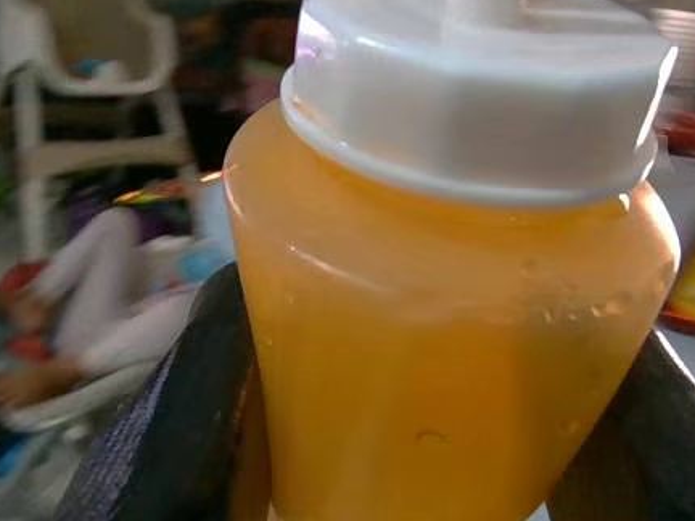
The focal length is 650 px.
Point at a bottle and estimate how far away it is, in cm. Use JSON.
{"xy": [457, 245], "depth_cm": 5.5}
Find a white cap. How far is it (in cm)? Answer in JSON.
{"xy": [462, 124], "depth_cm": 5.3}
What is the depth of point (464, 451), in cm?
6.1
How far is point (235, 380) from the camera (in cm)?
6.1
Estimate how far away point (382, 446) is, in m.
0.062
